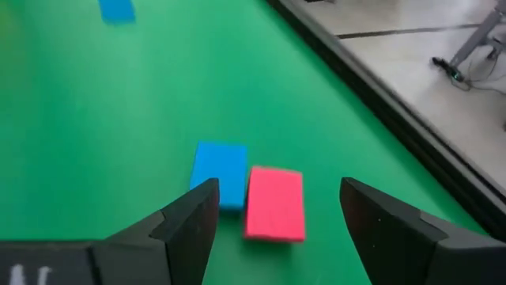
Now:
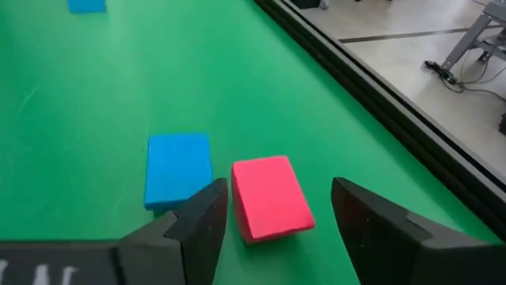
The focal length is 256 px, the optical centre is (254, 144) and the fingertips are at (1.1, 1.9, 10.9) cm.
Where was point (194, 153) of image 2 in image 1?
[232, 161]
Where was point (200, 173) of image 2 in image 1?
[237, 180]
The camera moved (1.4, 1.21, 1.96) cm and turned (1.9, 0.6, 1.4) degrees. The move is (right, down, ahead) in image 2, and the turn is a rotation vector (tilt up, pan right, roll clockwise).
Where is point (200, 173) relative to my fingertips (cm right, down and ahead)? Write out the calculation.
Same point in image 1: (237, 180)
Lens distortion: small
Without the rotation = (237, 180) rotated by (-1.9, -0.6, -1.4) degrees = (235, 189)
Shift in x = 235 - 200 = 35 px
Pixels from centre = 235 - 254 = -19 px
Depth = (focal length × move right - pixels from centre × move ahead) / shift = (256 × 1.4 - (-19) × 1.96) / 35 = (358.4 - (-37.24)) / 35 = 395.64 / 35 = 11.3 cm
Right of the camera = (x - centre x) × depth / focal length = (200 - 254) × 11.3 / 256 = -2.4 cm
Down from the camera = (y - centre y) × depth / focal length = (173 - 144) × 11.3 / 256 = 1.3 cm
Offset = (right, down, depth) - fingertips = (-2.4, 1.3, 11.3) - (1.1, 1.9, 10.9) = (-3.5, -0.6, 0.4) cm
Would closing now pinch that exact spot? maybe
